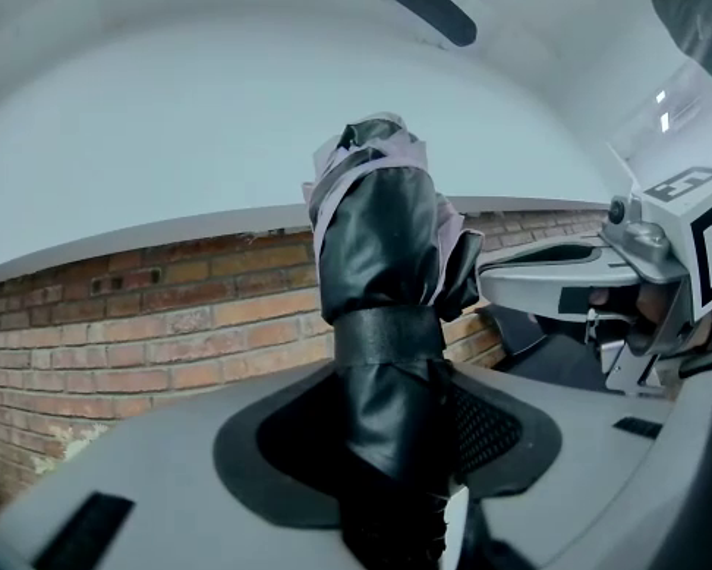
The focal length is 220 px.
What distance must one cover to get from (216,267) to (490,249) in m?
0.852

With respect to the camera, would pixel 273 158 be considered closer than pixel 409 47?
Yes

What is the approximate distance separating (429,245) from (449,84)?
4.084 feet

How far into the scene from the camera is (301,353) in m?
0.502

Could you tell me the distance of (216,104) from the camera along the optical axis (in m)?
0.450

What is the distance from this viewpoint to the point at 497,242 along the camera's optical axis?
2.369ft

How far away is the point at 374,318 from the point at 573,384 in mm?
705

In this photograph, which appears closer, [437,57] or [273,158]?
[273,158]

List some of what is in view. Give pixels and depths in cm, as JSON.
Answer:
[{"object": "folded umbrella", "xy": [378, 258], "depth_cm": 9.4}]

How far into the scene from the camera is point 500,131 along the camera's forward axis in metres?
0.747

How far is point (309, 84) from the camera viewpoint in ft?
1.766

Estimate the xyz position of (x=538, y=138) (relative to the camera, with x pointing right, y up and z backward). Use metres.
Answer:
(1.072, 0.847, -0.867)

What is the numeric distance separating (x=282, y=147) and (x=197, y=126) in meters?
0.249

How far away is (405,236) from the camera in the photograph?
0.309 ft

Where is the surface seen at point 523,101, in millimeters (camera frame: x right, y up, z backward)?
(1226, 1339, -1015)

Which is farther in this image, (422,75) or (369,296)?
(422,75)

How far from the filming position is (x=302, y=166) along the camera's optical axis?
1.500 feet

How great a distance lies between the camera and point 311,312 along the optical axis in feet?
1.735
